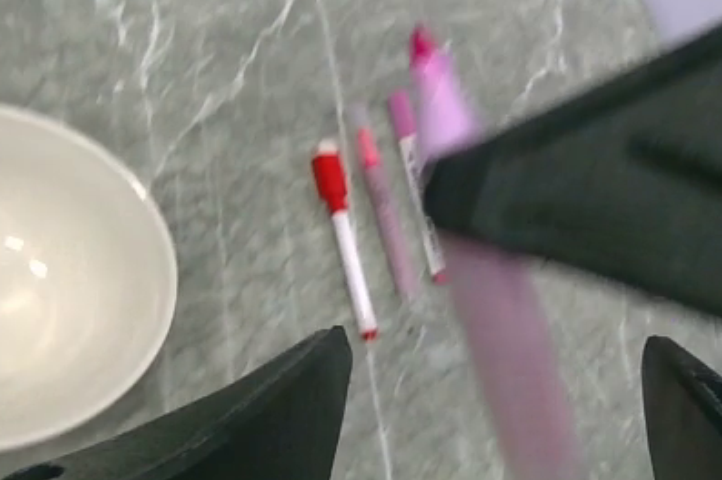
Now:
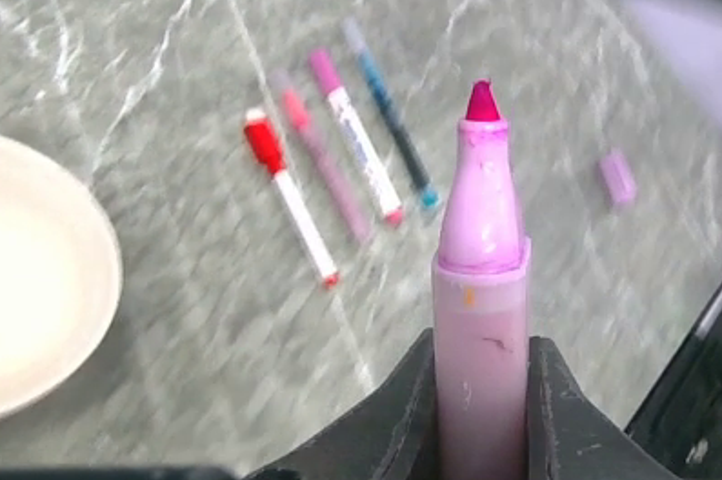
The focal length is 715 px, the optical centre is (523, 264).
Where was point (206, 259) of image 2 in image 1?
[249, 289]
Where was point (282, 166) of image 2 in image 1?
[342, 205]
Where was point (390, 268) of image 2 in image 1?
[427, 330]
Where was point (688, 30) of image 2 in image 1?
out of view
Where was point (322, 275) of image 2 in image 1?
[361, 326]
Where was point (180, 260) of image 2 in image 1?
[223, 287]
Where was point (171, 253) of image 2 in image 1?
[215, 278]
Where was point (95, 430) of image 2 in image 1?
hidden
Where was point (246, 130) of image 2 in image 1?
[314, 160]
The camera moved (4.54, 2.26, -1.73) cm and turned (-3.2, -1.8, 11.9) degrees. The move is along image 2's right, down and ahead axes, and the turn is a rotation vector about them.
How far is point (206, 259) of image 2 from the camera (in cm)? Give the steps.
Same point in image 1: (249, 289)
Lens distortion: small
Without the rotation = (249, 289) rotated by (3.2, 1.8, -11.9) degrees = (282, 302)
Disparity in x = 282 − 206 = 76 px
Pixels from centre = 282 − 523 = -241 px
Depth = (focal length × move right − pixels from centre × move ahead) / disparity = (715 × 4.54 − (-241) × (-1.73)) / 76 = (3246.1 − 416.93) / 76 = 2829.17 / 76 = 37.2 cm
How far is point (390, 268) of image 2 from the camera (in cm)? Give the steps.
Same point in image 1: (427, 330)
Lens distortion: small
Without the rotation = (427, 330) rotated by (3.2, 1.8, -11.9) degrees = (461, 306)
Disparity in x = 461 − 390 = 71 px
Pixels from centre = 461 − 523 = -62 px
Depth = (focal length × move right − pixels from centre × move ahead) / disparity = (715 × 4.54 − (-62) × (-1.73)) / 71 = (3246.1 − 107.26) / 71 = 3138.84 / 71 = 44.2 cm
